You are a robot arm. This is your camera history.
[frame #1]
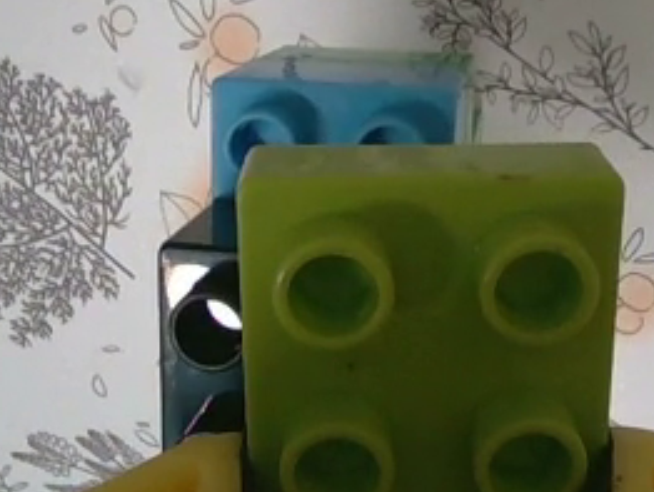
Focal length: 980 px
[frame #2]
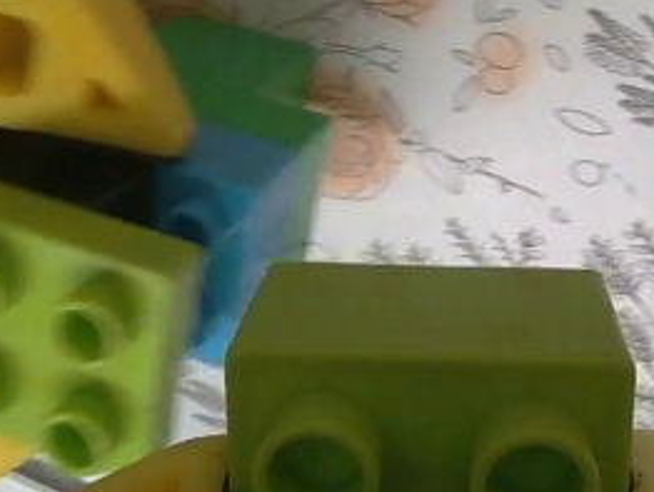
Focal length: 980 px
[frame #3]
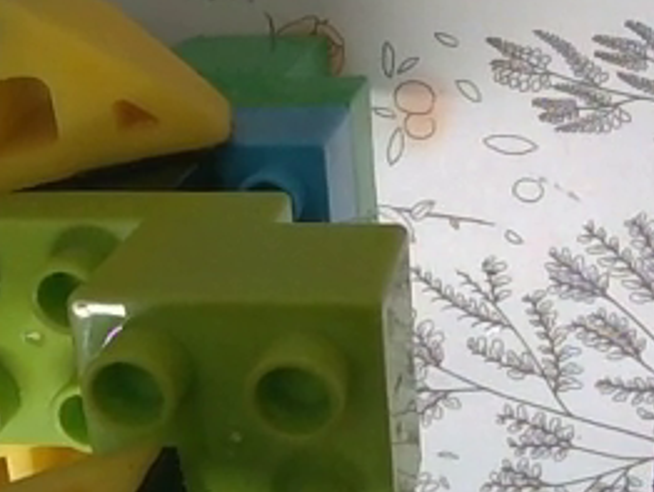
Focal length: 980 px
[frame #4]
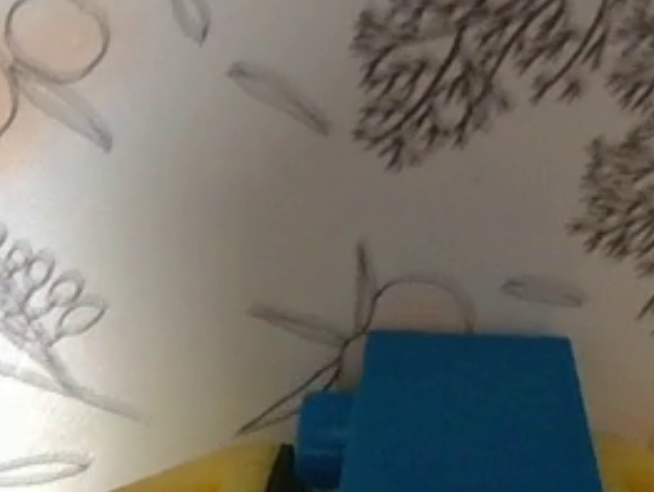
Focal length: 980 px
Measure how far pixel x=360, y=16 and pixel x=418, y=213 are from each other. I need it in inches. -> about 0.7 inches
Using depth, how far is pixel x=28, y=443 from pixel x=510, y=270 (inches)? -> about 2.0 inches
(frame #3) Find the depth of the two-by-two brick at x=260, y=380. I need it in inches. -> about 3.8 inches
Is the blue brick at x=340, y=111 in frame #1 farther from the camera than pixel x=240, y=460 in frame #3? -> yes
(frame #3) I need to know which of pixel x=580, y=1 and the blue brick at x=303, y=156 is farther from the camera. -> pixel x=580, y=1
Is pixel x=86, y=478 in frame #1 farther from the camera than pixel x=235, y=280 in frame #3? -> yes
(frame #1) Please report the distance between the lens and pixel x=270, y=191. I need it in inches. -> about 3.3 inches
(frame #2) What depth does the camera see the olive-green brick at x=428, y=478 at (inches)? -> about 3.1 inches
